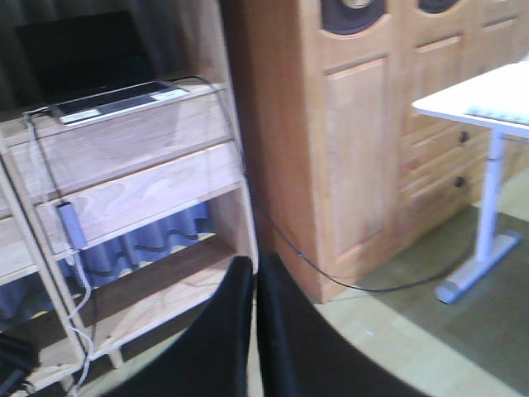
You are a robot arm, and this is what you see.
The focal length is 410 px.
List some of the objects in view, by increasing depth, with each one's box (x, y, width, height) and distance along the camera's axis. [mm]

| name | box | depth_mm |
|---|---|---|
| wooden cabinet | [0, 0, 257, 388] | 986 |
| white table | [412, 61, 117, 243] | 1019 |
| wooden cabinet | [223, 0, 306, 300] | 1097 |
| black monitor | [16, 11, 139, 92] | 1110 |

